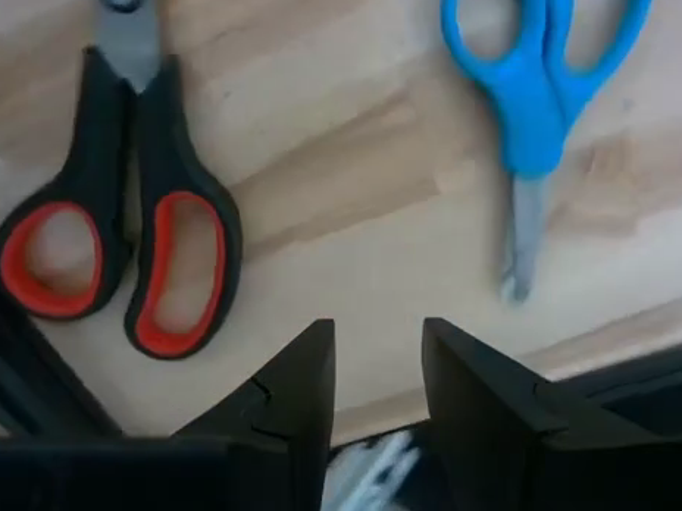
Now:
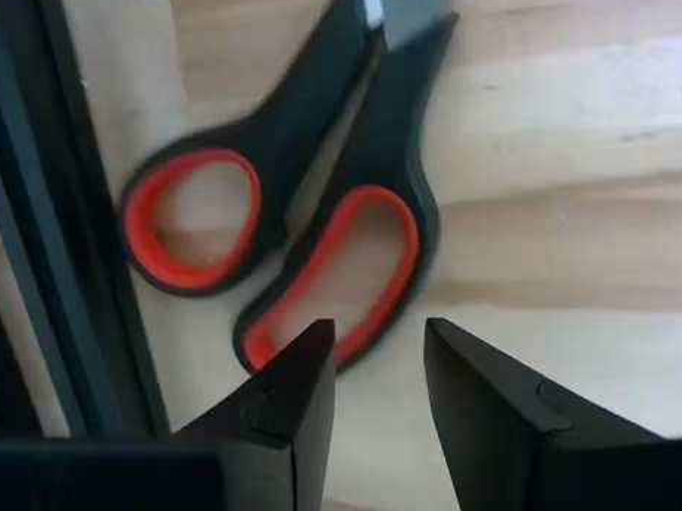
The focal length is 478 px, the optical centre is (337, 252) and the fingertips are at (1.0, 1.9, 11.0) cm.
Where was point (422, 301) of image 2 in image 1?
[248, 259]
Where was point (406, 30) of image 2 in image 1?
[144, 77]
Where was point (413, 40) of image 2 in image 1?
[151, 83]
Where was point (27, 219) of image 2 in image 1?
out of view
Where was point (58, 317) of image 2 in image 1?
out of view
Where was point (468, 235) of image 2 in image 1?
[261, 201]
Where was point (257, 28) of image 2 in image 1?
[42, 105]
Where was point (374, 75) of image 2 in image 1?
[136, 116]
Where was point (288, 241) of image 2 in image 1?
[135, 250]
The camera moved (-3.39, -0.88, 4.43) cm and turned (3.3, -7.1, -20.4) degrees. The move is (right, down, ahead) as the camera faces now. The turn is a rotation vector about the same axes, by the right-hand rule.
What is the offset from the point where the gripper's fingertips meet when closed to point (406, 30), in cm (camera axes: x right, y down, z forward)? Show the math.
In image 1: (144, 77)
Lens distortion: small
Corrected for the turn = (144, 77) rotated by (-3.3, 7.1, 20.4) degrees = (275, 69)
Shift in x = 275 - 406 = -131 px
Pixels from centre = 275 - 337 = -62 px
Depth = (focal length * move right - pixels from centre * move ahead) / shift = (478 * (-3.39) - (-62) * 4.43) / (-131) = (-1620.42 - (-274.66)) / (-131) = -1345.76 / (-131) = 10.3 cm
Right of the camera = (x - centre x) * depth / focal length = (406 - 337) * 10.3 / 478 = 1.5 cm
Down from the camera = (y - centre y) * depth / focal length = (30 - 252) * 10.3 / 478 = -4.8 cm
From the fingertips = (right, down, depth) - fingertips = (1.5, -4.8, 10.3) - (1.0, 1.9, 11.0) = (0.5, -6.7, -0.7) cm
If I closed now, would that point be between the fingertips? no
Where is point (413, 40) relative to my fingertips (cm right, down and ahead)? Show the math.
In image 1: (151, 83)
Lens distortion: small
Corrected for the turn = (151, 83) rotated by (-3.3, 7.1, 20.4) degrees = (279, 77)
Shift in x = 279 - 413 = -134 px
Pixels from centre = 279 - 337 = -58 px
Depth = (focal length * move right - pixels from centre * move ahead) / shift = (478 * (-3.39) - (-58) * 4.43) / (-134) = (-1620.42 - (-256.94)) / (-134) = -1363.48 / (-134) = 10.2 cm
Right of the camera = (x - centre x) * depth / focal length = (413 - 337) * 10.2 / 478 = 1.6 cm
Down from the camera = (y - centre y) * depth / focal length = (40 - 252) * 10.2 / 478 = -4.5 cm
From the fingertips = (right, down, depth) - fingertips = (1.6, -4.5, 10.2) - (1.0, 1.9, 11.0) = (0.6, -6.4, -0.8) cm
If I closed now, would that point be between the fingertips? no
